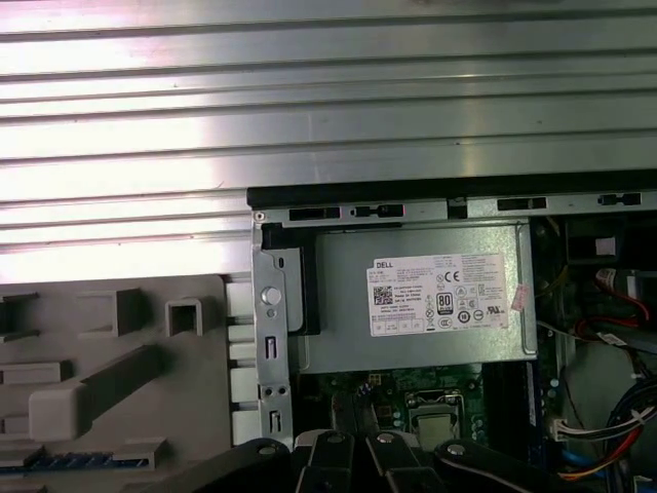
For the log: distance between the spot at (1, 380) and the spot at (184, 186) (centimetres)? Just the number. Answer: 23.6
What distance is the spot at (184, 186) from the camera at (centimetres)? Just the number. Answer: 38.2
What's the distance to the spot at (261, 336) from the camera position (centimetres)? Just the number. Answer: 20.9
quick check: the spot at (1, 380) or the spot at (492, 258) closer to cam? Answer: spot at (492, 258)
